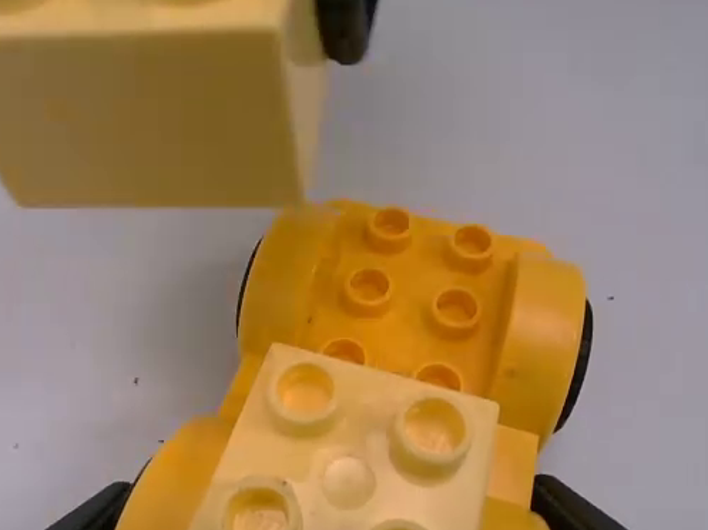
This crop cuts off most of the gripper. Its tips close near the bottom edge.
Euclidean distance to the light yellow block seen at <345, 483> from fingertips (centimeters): 3
